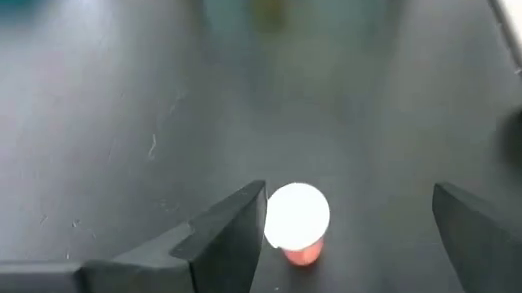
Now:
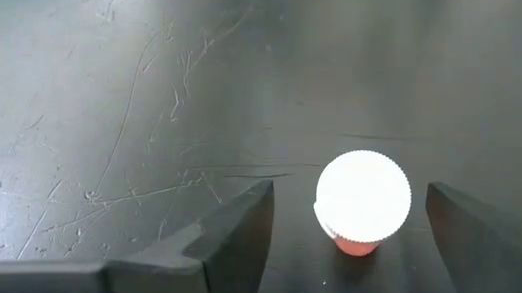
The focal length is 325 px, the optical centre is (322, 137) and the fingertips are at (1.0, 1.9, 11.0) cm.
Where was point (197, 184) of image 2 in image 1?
[174, 212]
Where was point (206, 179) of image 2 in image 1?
[182, 208]
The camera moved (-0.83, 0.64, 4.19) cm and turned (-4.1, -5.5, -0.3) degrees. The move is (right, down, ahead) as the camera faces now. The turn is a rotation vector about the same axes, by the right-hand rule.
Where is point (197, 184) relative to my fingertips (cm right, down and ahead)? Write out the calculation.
Match in image 1: (174, 212)
Lens distortion: small, but the parallax is too slight for a reliable depth
Depth by eye ≈ 16.2 cm
Right of the camera = (x - centre x) × depth / focal length = (197 - 322) × 16.2 / 325 = -6.2 cm
Down from the camera = (y - centre y) × depth / focal length = (184 - 137) × 16.2 / 325 = 2.3 cm
Offset = (right, down, depth) - fingertips = (-6.2, 2.3, 16.2) - (1.0, 1.9, 11.0) = (-7.2, 0.4, 5.2) cm
Would closing now pinch that exact spot? no
